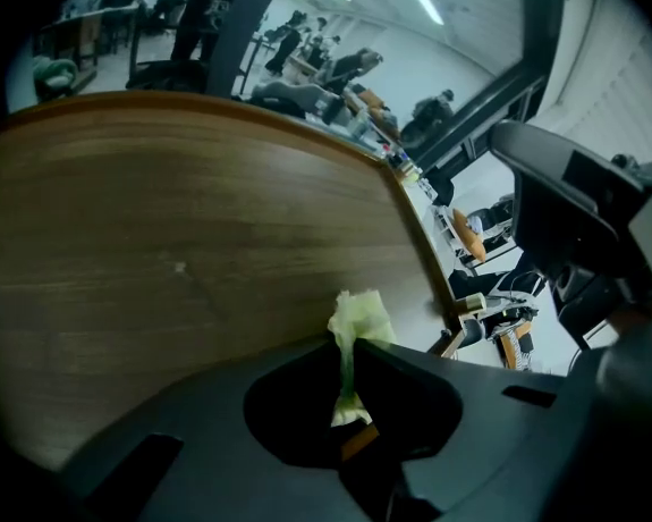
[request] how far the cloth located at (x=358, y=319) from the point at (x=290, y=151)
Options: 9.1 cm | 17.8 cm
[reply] 17.8 cm
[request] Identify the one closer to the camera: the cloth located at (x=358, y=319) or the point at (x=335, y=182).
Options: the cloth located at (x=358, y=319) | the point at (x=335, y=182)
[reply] the cloth located at (x=358, y=319)
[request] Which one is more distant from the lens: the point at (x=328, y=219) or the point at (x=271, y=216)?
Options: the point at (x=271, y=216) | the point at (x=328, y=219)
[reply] the point at (x=328, y=219)
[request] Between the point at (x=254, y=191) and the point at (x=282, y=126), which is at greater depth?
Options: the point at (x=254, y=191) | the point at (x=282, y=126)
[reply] the point at (x=282, y=126)
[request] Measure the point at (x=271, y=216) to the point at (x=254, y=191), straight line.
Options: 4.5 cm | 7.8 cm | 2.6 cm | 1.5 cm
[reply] 2.6 cm
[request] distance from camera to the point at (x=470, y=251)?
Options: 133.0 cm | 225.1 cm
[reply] 133.0 cm
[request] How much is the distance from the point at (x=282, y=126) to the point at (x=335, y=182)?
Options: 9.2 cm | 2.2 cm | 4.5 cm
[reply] 9.2 cm
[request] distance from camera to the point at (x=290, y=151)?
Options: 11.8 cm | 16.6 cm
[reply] 16.6 cm
